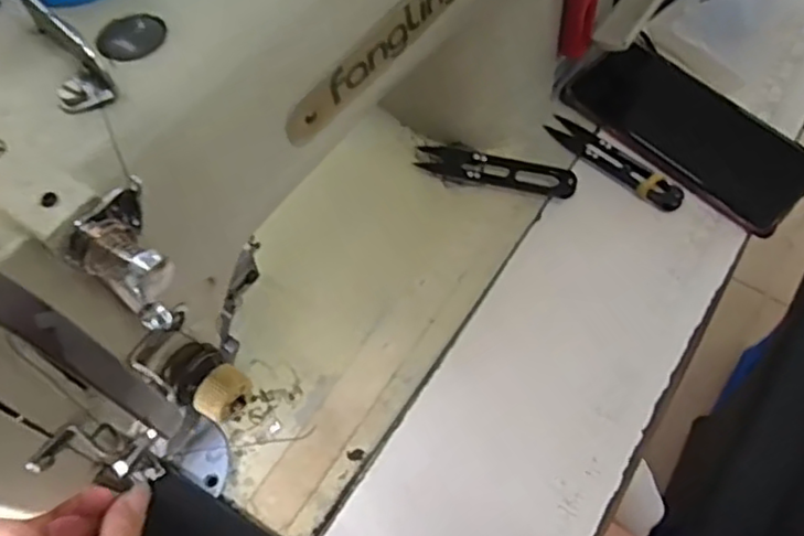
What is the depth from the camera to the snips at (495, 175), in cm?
46.7
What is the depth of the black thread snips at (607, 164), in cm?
47.9
